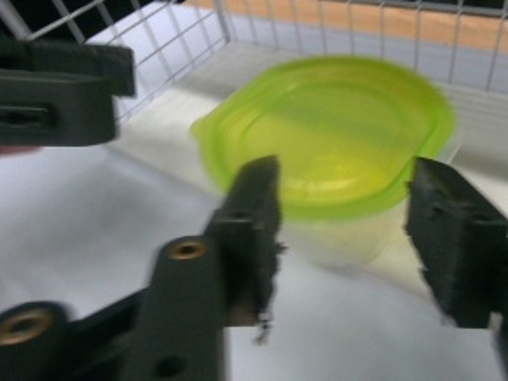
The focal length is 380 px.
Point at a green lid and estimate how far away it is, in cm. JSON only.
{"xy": [341, 114], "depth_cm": 17.8}
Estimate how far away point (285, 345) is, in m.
0.177
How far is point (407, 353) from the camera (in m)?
0.166
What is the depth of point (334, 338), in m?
0.176
